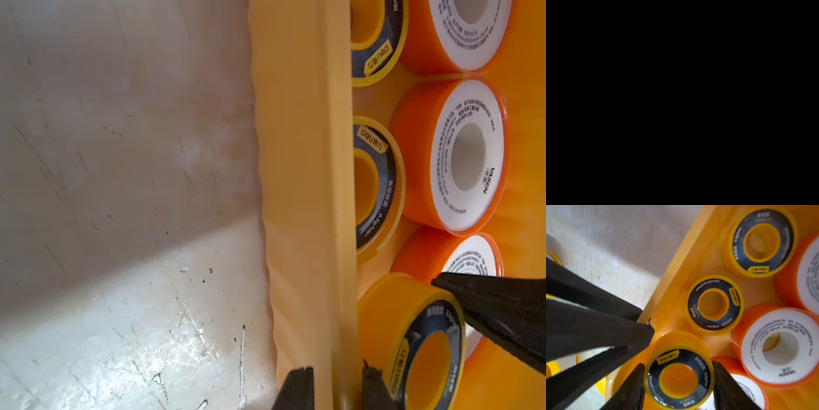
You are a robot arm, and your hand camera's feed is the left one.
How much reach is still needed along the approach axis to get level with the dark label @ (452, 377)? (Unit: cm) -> 3.0cm
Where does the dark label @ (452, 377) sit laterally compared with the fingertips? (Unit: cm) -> 4.8cm to the right
